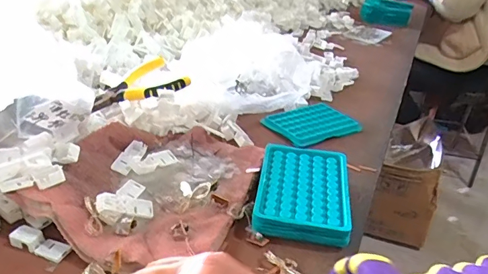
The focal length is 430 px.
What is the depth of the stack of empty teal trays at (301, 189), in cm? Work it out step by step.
Opposite edges: (302, 148), (302, 241)
True span ≈ 10.2 cm
Apparent span = 241 - 148 = 93 px
Depth = focal length × true span / apparent span = 430 × 10.2 / 93 = 47.2 cm
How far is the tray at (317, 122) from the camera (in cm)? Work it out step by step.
Opposite edges: (260, 121), (362, 128)
True span ≈ 15.4 cm
Apparent span = √((362 - 260)² + (128 - 121)²) = 102 px
Depth = focal length × true span / apparent span = 430 × 15.4 / 102 = 64.9 cm
